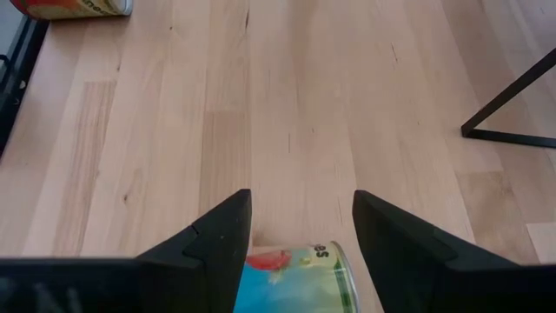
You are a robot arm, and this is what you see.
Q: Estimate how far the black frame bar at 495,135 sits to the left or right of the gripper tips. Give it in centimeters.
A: 20.3 centimeters to the right.
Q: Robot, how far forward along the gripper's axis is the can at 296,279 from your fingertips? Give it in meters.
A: 0.034 meters.
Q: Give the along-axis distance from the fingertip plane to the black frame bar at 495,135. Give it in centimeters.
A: 16.8 centimeters.
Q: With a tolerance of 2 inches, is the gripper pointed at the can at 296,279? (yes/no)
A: No.
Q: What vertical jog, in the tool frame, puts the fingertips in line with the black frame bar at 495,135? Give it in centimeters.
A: 2.1 centimeters down.
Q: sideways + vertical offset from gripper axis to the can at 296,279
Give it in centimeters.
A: 0.1 centimeters to the right, 7.0 centimeters down.
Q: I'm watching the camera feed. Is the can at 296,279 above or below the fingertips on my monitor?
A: Below.
